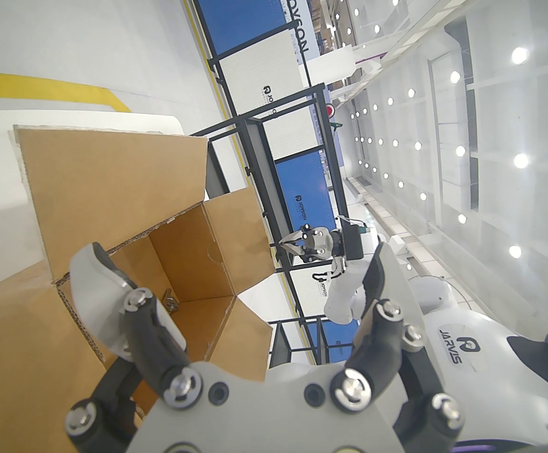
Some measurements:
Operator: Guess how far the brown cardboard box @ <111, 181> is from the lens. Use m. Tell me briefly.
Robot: The depth is 0.21 m.
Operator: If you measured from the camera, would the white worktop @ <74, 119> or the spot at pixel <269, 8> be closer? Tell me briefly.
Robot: Pretty sure it's the white worktop @ <74, 119>.
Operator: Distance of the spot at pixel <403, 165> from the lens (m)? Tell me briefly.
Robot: Looks like 5.69 m.
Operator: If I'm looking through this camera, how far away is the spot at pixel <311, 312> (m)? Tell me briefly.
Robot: Looks like 3.60 m.
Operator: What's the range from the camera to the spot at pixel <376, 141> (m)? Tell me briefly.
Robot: Looks like 6.17 m.
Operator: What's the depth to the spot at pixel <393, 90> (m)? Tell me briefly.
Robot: It's roughly 5.17 m from the lens.
